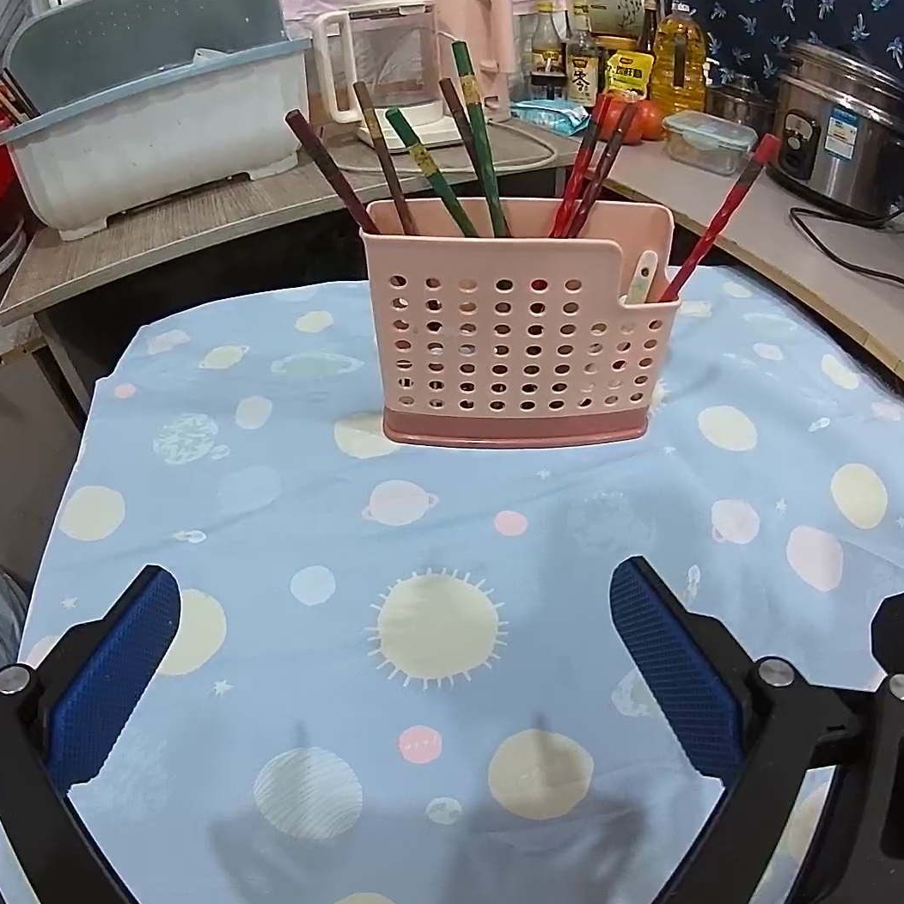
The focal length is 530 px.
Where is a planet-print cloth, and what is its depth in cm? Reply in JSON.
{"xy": [451, 626], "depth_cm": 25.3}
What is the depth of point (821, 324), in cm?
42.2
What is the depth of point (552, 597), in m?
0.259
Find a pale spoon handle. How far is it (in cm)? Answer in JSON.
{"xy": [638, 275], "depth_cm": 31.2}
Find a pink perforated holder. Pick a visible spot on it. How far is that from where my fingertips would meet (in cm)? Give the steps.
Where the fingertips would meet: pixel (389, 547), depth: about 13.1 cm
Pink perforated holder: pixel (518, 343), depth: about 29.2 cm
Ahead = object depth - fingertip depth = 29.2 - 13.1 = 16.1 cm
Right of the fingertips: about 7.3 cm
Down from the fingertips: about -7.2 cm
Distance = sqrt(ahead^2 + right^2 + down^2) = sqrt(16.1^2 + 7.3^2 + (-7.2)^2) = 19.1 cm
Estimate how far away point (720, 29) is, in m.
0.793
